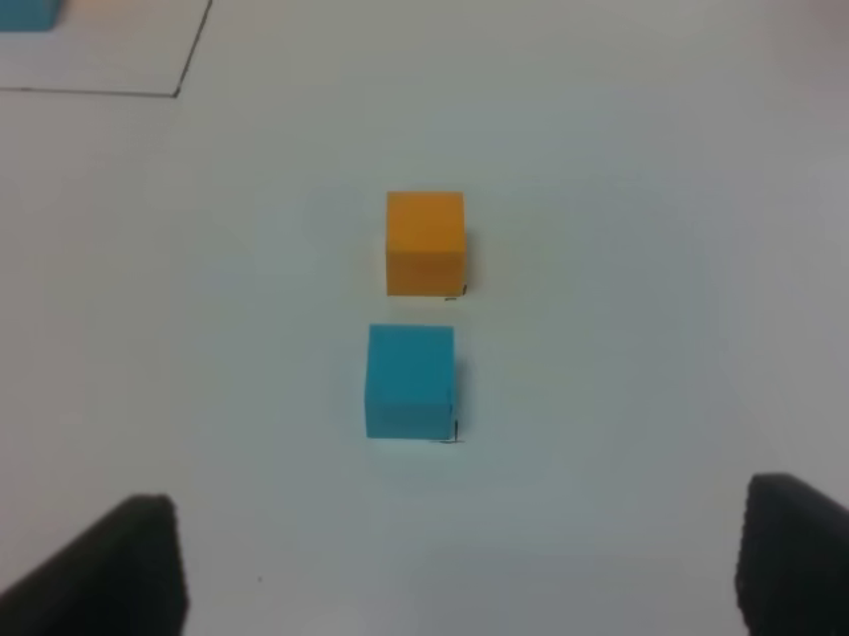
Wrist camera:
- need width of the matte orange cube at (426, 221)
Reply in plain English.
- The matte orange cube at (426, 221) is roughly 3.9 cm across.
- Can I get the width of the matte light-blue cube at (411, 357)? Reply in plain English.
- Width-wise, the matte light-blue cube at (411, 357) comes in at 4.0 cm.
